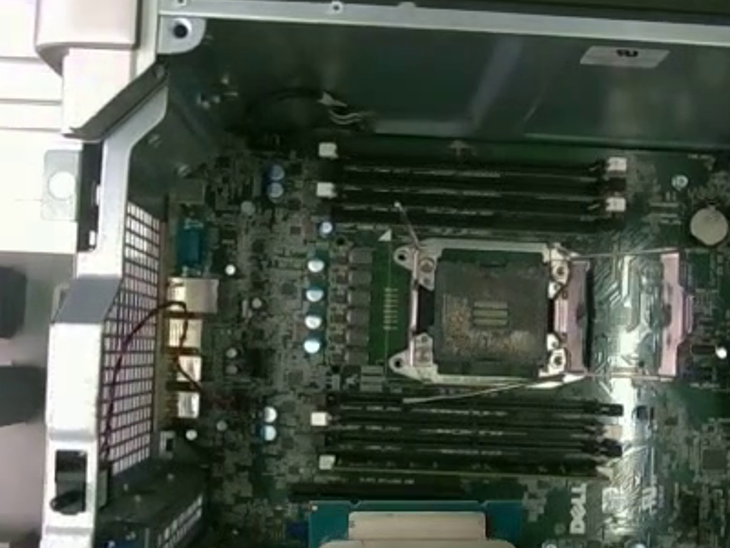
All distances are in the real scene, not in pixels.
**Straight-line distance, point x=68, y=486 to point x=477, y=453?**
Approximately 8in.

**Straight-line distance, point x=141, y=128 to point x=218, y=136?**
Approximately 3in.

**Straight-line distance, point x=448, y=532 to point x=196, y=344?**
Approximately 9in.

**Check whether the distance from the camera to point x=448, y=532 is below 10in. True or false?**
True.

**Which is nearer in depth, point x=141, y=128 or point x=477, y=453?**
Point x=141, y=128.

